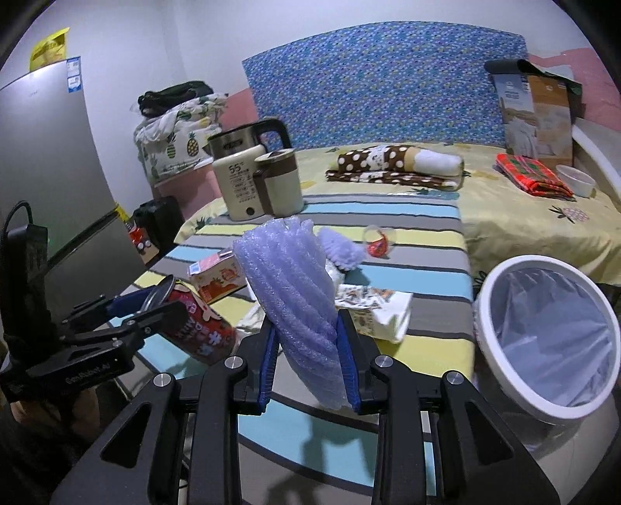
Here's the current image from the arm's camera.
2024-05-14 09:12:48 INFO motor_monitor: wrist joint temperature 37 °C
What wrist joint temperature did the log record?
The log recorded a wrist joint temperature of 37 °C.
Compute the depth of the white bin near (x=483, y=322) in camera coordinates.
about 18.1 cm
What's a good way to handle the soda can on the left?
Grip it gently around its sides and keep it upright so it doesn't get crushed or spill.
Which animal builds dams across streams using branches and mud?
The beaver
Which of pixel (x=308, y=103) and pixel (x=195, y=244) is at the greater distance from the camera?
pixel (x=308, y=103)
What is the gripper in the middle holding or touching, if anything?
A roll of translucent bubble wrap-like plastic
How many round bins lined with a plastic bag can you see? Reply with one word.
One
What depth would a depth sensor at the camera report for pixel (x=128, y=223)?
about 107.3 cm
